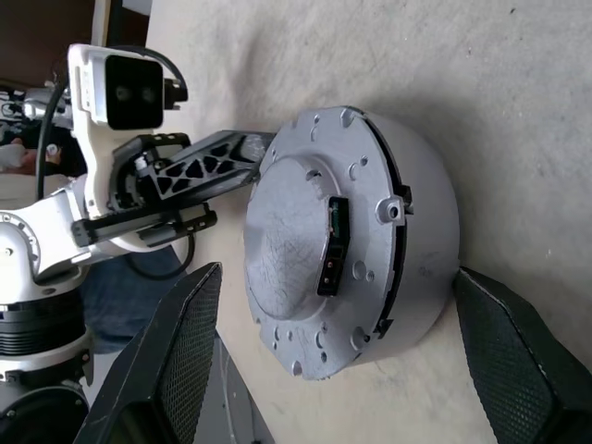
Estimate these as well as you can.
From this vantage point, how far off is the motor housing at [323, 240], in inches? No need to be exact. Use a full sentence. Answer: The estimated depth of the motor housing at [323, 240] from the camera is 4 inches.
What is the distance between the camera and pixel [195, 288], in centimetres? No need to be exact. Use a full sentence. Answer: From the lens, pixel [195, 288] is about 9 centimetres away.
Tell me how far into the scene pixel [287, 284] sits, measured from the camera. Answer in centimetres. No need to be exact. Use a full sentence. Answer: From the viewpoint of this photo, pixel [287, 284] is 11 centimetres away.
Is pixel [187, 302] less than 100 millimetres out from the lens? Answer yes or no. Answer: yes
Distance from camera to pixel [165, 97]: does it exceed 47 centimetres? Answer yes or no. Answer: no
